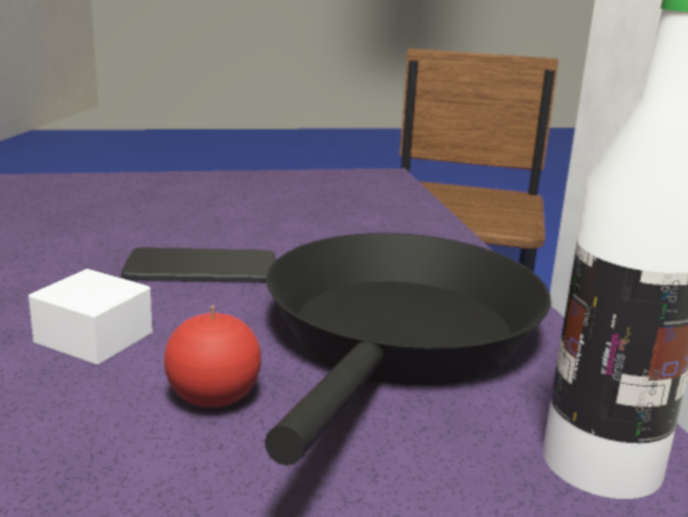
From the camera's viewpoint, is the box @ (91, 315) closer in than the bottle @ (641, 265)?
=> no
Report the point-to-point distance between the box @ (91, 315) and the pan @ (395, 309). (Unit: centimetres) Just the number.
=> 26.8
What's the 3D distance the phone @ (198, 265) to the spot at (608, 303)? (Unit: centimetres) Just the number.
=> 44.0
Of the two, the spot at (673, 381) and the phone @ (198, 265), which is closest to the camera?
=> spot at (673, 381)
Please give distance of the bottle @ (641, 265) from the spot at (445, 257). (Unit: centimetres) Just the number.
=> 34.2
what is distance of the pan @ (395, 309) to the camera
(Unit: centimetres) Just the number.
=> 71.1
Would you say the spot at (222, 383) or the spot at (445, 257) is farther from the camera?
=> spot at (445, 257)
